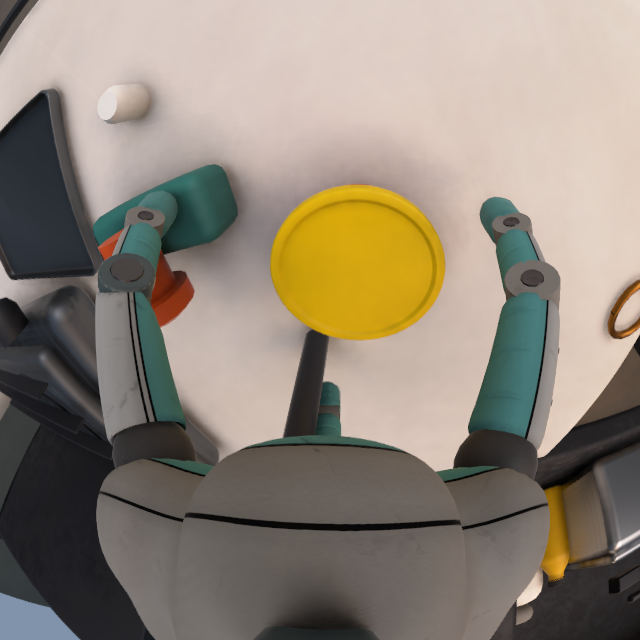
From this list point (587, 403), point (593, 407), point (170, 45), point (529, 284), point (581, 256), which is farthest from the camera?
point (593, 407)

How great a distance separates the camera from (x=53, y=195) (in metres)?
0.171

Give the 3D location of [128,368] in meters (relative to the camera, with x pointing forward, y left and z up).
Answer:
(0.060, 0.050, -0.013)

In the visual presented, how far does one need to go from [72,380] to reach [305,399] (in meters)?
0.304

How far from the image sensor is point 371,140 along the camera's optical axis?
14.2 centimetres

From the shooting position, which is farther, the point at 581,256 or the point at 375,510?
the point at 581,256

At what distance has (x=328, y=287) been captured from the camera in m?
0.153

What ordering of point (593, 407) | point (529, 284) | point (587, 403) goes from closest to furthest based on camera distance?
point (529, 284) → point (587, 403) → point (593, 407)

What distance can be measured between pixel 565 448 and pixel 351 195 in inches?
27.74

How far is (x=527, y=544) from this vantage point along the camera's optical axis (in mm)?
29

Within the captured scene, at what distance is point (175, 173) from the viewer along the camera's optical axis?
0.543 ft

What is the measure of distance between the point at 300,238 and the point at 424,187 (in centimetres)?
9.1

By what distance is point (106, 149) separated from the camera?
149 mm

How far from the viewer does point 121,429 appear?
0.170 ft

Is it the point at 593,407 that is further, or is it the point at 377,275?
the point at 593,407

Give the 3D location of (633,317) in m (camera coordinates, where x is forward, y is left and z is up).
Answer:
(0.178, -0.368, 0.003)

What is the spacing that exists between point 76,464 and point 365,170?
0.846 m

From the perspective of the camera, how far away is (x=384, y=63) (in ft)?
0.356

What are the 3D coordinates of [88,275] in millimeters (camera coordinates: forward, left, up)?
(219, 241, 46)

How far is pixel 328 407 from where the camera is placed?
0.205 m

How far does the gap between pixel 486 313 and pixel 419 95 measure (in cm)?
17.8

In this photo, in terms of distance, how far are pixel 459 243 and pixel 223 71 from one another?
19.7 cm

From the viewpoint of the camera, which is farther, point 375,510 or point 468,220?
point 468,220
